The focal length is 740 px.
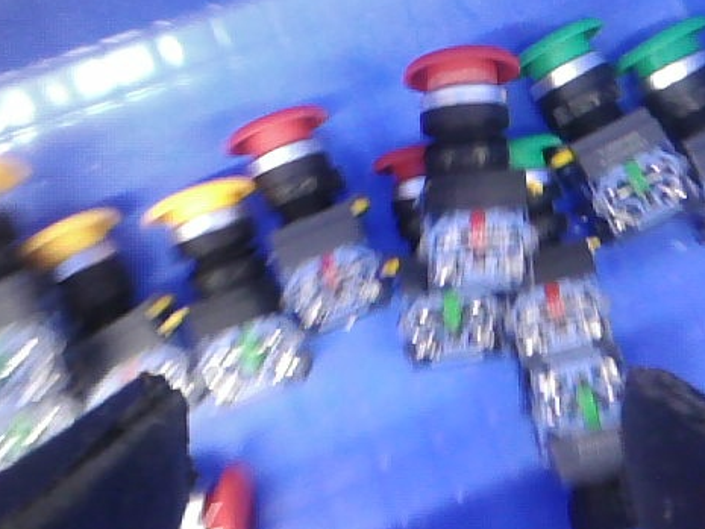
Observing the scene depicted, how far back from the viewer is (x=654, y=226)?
258 millimetres

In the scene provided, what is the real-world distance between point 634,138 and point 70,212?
0.207 m

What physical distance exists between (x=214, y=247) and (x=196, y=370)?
0.042 metres

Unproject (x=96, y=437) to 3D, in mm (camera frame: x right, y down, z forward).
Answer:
(-30, 20, 89)

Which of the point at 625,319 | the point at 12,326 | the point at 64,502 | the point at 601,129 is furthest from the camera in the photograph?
the point at 625,319

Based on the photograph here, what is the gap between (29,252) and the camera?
248 mm

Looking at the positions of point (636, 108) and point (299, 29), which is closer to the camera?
point (636, 108)

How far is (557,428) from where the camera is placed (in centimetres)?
24.9

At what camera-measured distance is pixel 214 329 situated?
0.836ft

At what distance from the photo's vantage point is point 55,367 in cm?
22.6

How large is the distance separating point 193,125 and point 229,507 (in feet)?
0.461

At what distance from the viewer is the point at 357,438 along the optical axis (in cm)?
27.9

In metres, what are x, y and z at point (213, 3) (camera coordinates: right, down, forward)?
(-0.054, -0.102, 0.295)

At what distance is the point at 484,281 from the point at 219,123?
125mm

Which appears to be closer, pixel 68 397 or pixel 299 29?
pixel 68 397

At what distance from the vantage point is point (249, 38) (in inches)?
11.55

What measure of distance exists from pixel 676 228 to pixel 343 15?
0.507ft

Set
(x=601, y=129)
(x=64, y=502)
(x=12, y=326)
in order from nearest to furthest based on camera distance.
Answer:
(x=64, y=502) → (x=12, y=326) → (x=601, y=129)

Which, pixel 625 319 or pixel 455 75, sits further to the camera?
pixel 625 319

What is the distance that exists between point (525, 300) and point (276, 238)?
8.8cm

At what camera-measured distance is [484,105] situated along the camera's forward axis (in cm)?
23.1

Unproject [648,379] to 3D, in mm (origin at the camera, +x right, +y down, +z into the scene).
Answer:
(41, 16, 101)

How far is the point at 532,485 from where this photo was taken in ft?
0.902
